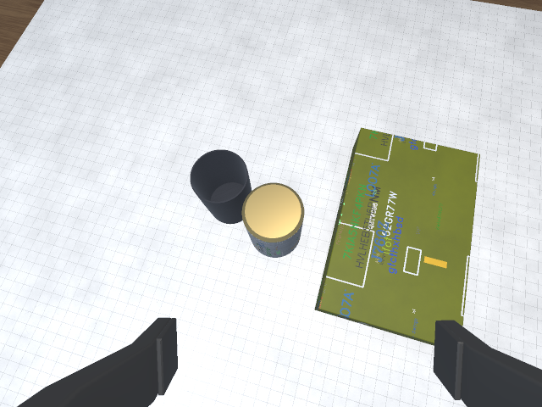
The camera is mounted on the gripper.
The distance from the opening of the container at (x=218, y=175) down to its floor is 9.9 cm.
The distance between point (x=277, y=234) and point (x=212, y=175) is 15.3 cm.
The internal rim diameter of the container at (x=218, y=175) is 6.9 cm.
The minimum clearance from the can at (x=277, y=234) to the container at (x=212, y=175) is 1.0 cm.
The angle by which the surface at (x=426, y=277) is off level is 0 degrees.
